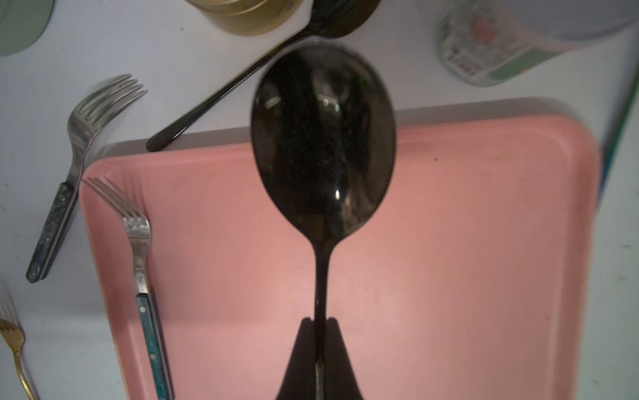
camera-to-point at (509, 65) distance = 4.8 in
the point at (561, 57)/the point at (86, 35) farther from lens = the point at (86, 35)
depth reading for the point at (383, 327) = 7.6 in
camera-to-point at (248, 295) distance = 7.9 in
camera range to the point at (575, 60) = 5.8 in
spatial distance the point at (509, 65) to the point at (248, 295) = 9.1 in
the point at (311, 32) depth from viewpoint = 6.3 in
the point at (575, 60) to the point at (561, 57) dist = 0.3 in
